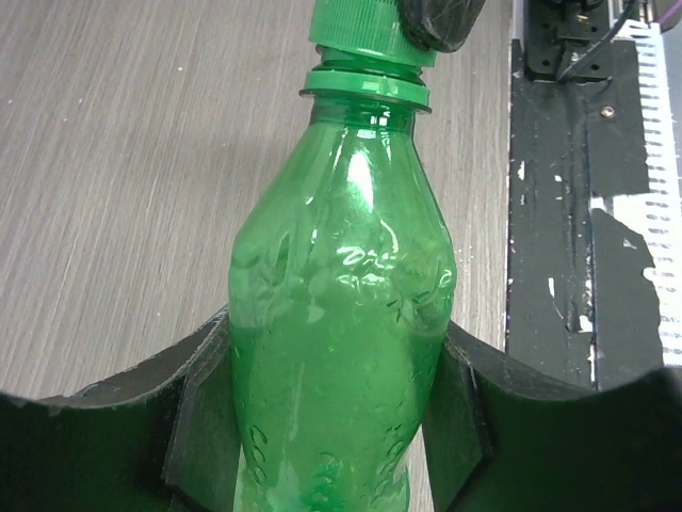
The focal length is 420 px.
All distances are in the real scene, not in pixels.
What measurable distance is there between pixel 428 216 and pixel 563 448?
0.194ft

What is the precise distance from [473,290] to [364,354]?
0.229m

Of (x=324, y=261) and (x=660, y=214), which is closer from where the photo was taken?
(x=324, y=261)

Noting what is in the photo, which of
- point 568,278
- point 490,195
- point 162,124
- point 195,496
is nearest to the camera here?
point 195,496

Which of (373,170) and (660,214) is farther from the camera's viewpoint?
(660,214)

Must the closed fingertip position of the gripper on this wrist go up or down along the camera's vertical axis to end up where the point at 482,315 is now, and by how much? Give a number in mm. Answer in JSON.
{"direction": "down", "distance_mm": 22}

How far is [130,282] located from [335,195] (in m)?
0.274

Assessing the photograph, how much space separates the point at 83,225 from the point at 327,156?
309 mm

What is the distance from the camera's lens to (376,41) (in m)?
0.087

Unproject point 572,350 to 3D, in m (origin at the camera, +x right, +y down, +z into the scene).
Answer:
(0.160, 0.064, 0.288)

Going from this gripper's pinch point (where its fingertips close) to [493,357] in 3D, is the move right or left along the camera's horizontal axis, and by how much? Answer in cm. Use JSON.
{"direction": "right", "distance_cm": 3.7}

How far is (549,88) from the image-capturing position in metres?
0.352

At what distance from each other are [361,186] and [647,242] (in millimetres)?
309

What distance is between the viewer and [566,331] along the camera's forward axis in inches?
11.50

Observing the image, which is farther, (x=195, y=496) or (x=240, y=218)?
(x=240, y=218)

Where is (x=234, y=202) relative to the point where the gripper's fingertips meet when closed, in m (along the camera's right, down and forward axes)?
(-0.081, -0.062, 0.181)

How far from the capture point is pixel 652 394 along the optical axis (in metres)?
0.039

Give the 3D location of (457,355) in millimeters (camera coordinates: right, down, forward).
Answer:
(26, 22, 93)

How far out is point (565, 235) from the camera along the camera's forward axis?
0.313 meters

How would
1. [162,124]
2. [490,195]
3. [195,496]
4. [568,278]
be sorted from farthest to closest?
[162,124]
[490,195]
[568,278]
[195,496]

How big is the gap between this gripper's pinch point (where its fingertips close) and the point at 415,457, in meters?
0.175

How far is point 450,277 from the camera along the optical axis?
0.105 metres

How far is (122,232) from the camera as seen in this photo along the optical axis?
326mm

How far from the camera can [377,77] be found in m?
0.089

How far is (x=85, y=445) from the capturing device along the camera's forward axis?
0.051 meters

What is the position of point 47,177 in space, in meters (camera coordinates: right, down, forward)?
(-0.244, -0.067, 0.343)

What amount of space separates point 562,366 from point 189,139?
335 mm
